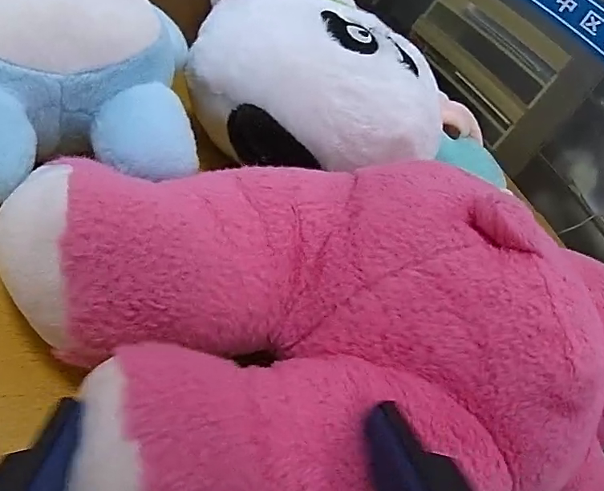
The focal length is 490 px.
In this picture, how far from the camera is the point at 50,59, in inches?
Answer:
Depth: 6.1 in.
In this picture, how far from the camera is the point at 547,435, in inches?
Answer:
Depth: 4.9 in.
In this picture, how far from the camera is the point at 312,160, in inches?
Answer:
Depth: 9.7 in.
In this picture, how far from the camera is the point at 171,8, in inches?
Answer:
Depth: 13.0 in.
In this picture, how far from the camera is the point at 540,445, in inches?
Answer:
Depth: 4.9 in.
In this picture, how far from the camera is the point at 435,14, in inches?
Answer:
Depth: 44.8 in.
